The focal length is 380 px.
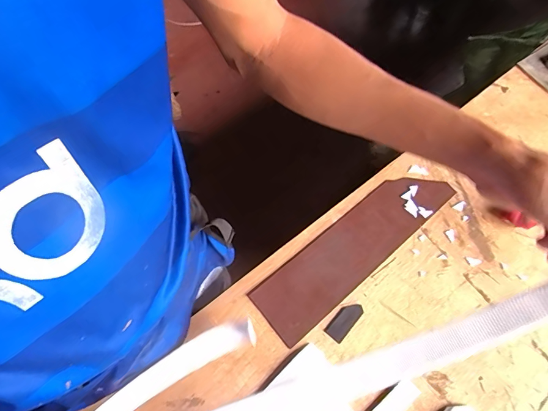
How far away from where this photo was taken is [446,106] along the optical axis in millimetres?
338

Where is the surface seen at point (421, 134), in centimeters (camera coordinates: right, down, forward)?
(13.3, -6.4, 35.0)

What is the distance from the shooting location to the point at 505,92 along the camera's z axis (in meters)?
0.87

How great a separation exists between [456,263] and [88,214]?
1.917 ft

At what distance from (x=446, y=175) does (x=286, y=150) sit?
3.716 ft

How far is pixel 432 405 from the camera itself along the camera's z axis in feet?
1.74

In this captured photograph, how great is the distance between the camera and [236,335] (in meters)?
0.52

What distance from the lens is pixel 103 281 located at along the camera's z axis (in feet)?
0.94

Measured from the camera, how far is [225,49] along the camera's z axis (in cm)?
37.3

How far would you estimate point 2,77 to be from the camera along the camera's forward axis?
0.17 m

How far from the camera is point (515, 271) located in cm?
63.7

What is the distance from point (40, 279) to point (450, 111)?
1.130 ft

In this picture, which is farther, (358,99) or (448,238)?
(448,238)

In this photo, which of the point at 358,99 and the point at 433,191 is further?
the point at 433,191

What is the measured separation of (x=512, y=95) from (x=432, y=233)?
424 millimetres

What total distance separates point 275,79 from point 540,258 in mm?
555

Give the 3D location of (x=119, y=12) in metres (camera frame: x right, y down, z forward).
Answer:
(-0.083, -0.104, 0.201)

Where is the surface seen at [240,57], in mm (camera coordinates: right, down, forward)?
(-33, -146, 375)

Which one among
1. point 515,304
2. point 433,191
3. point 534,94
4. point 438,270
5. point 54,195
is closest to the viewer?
point 54,195

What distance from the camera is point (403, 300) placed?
1.963ft

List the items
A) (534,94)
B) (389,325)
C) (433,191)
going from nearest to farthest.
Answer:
1. (389,325)
2. (433,191)
3. (534,94)

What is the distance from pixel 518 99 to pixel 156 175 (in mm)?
846

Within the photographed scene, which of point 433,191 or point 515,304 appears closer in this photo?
point 515,304
